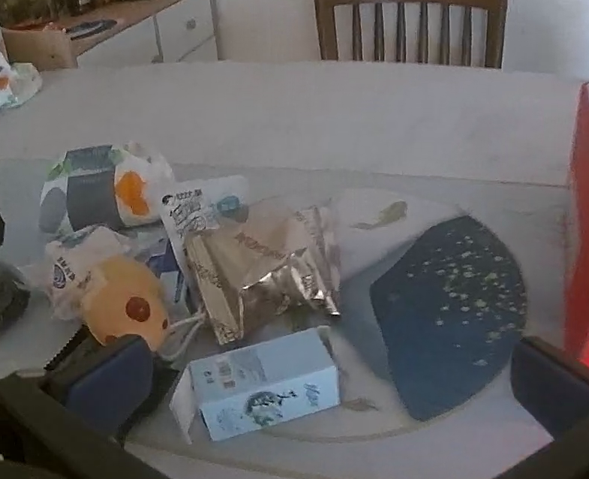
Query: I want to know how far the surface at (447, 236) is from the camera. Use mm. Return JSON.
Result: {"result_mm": 399}
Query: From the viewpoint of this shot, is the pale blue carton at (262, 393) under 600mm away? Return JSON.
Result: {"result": true}
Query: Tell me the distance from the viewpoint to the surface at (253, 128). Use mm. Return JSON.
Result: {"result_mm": 584}
